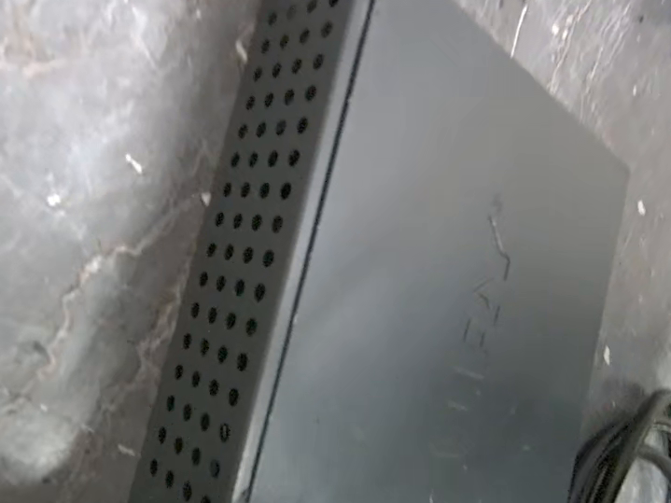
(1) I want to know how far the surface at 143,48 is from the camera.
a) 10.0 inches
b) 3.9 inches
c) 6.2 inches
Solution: b
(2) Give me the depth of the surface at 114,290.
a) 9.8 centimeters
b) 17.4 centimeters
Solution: a
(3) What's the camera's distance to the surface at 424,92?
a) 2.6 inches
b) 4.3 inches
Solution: b
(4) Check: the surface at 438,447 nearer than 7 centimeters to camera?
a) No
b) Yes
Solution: a
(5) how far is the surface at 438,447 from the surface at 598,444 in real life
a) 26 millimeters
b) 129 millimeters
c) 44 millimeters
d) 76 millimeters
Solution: b
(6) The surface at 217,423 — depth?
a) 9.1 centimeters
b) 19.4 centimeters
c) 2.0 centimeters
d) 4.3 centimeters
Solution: a
